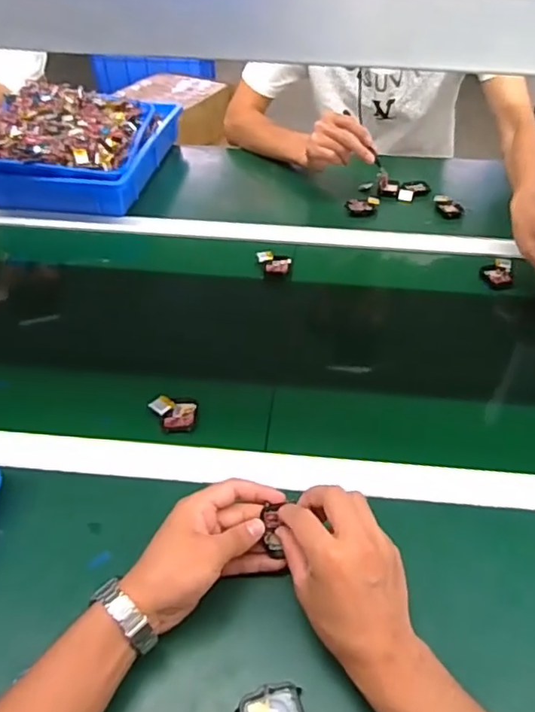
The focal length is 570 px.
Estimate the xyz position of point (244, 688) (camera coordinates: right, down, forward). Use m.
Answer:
(-0.017, 0.247, 0.415)

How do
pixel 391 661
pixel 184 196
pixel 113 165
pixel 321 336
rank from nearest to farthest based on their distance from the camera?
pixel 391 661 < pixel 113 165 < pixel 184 196 < pixel 321 336

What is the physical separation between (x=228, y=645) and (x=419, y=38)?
1.426ft

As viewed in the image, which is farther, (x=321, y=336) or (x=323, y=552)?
(x=321, y=336)

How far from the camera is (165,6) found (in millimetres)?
309

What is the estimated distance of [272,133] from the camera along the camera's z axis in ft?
3.404

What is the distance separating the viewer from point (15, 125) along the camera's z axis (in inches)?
36.38

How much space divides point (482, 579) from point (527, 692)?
0.295ft

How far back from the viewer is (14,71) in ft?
3.560

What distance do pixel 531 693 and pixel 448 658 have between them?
62mm

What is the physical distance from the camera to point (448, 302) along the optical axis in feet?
3.972

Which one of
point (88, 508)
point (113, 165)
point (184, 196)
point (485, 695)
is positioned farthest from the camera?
point (184, 196)

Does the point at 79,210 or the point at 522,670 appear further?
the point at 79,210

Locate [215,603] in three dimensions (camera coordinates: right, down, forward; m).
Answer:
(-0.042, 0.201, 0.456)

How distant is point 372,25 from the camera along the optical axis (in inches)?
12.38

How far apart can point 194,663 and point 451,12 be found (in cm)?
46.1

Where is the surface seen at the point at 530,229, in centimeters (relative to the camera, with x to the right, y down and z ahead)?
(34.5, -16.5, 72.7)

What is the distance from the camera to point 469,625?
451 mm

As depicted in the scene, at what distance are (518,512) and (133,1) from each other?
486 mm

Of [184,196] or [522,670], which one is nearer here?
[522,670]

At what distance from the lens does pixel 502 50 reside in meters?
0.307

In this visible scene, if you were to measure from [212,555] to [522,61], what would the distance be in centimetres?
37.7

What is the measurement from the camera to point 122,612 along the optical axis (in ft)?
1.294
